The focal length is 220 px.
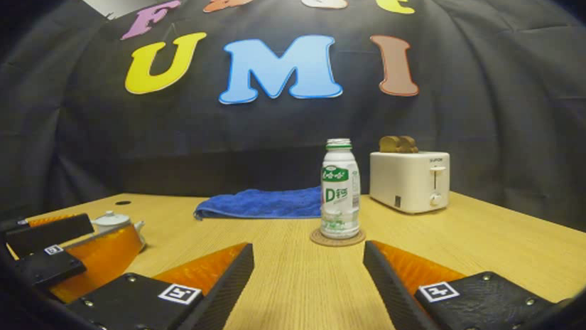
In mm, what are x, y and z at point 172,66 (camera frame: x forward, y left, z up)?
(595, 431, 411)

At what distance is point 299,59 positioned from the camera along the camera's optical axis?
59.0cm

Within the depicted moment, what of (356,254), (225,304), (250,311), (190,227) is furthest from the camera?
(190,227)

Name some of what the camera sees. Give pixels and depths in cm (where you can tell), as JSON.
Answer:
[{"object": "white toaster", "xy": [410, 181], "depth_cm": 42.9}, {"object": "teapot", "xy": [112, 220]}, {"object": "bottle", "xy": [339, 190], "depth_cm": 33.3}]

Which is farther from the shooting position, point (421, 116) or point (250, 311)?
point (421, 116)

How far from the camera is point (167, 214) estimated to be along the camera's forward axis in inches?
18.96

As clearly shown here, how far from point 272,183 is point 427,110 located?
60.0 cm

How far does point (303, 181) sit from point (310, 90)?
1.029 feet

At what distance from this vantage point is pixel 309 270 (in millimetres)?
253

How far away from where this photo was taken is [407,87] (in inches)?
23.56

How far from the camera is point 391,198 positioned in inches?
19.12

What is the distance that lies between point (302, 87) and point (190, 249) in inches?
21.93

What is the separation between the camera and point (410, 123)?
619 mm

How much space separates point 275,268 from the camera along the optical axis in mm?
261

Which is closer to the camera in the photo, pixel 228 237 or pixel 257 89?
pixel 228 237

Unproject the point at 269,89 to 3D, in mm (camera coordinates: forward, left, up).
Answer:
(607, 70, 258)

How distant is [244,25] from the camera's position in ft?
1.87

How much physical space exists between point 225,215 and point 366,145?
1.511ft
